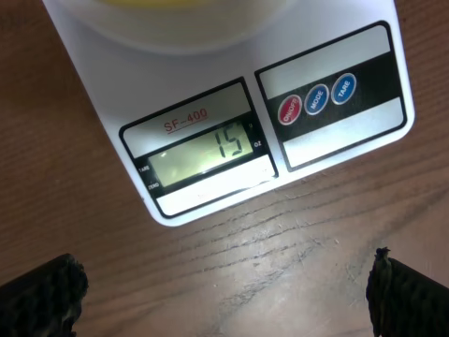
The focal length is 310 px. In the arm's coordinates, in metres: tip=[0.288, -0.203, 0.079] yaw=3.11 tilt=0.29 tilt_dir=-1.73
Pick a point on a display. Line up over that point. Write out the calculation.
Display: pixel (221, 145)
Spot straight below the gripper: (222, 207)
Gap right in the picture ~ -0.001 m
Gap up in the picture ~ 0.034 m
Picture right, in the arm's axes = (cos(yaw), sin(yaw)) = (cos(3.11), sin(3.11)) = (-1.000, 0.032)
Picture up, in the arm's axes = (-sin(yaw), cos(yaw)) = (-0.032, -1.000)
Move = gap right * picture right + gap up * picture up = -0.001 * (-1.000, 0.032) + 0.034 * (-0.032, -1.000) = (0.000, -0.034) m
Goal = tip + move = (0.288, -0.203) + (0.000, -0.034) = (0.288, -0.237) m
Length of the move = sqrt(0.000**2 + (-0.034)**2) = 0.034 m
Lined up before the move (within 0.02 m)? 0.034 >= 0.02, so no
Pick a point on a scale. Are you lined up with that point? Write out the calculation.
Scale: pixel (241, 103)
Spot straight below the gripper: (222, 207)
Gap right in the picture ~ 0.009 m
Gap up in the picture ~ 0.055 m
Picture right, in the arm's axes = (cos(yaw), sin(yaw)) = (cos(3.11), sin(3.11)) = (-1.000, 0.032)
Picture up, in the arm's axes = (-sin(yaw), cos(yaw)) = (-0.032, -1.000)
Move = gap right * picture right + gap up * picture up = 0.009 * (-1.000, 0.032) + 0.055 * (-0.032, -1.000) = (-0.011, -0.055) m
Goal = tip + move = (0.288, -0.203) + (-0.011, -0.055) = (0.277, -0.258) m
Length of the move = sqrt((-0.011)**2 + (-0.055)**2) = 0.056 m
Lined up (within 0.02 m)? 0.056 >= 0.02, so no
